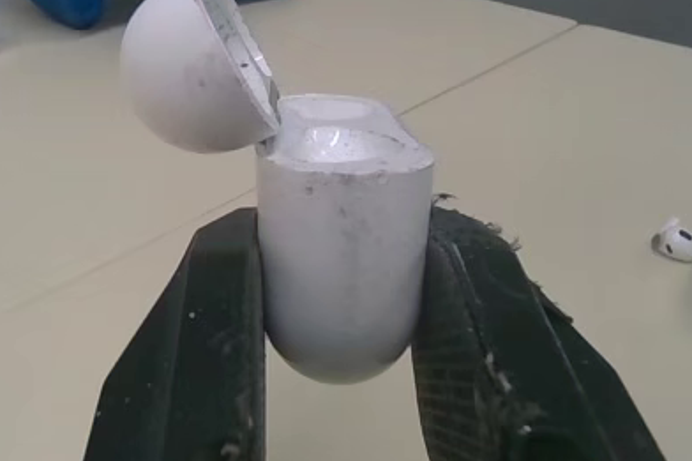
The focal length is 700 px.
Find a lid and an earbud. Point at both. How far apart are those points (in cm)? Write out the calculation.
Lid: pixel (200, 87), depth ≈ 7.3 cm
Earbud: pixel (675, 241), depth ≈ 30.0 cm
Difference in the image plane ≈ 18.6 cm
Depth difference = 30.0 - 7.3 = 22.7 cm
Total distance = √(difference in the image plane² + depth difference²) = √(18.6² + 22.7²) = 29.3 cm
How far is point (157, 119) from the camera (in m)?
0.077
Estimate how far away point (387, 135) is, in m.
0.077
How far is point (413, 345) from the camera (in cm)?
8.5
